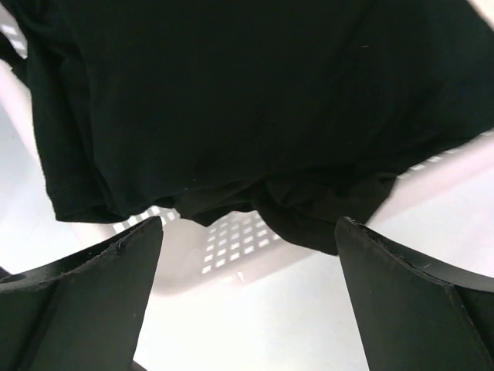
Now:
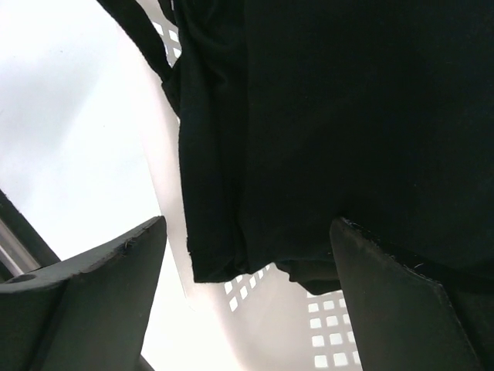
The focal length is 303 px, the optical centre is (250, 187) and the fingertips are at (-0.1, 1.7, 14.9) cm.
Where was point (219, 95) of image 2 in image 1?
[63, 70]
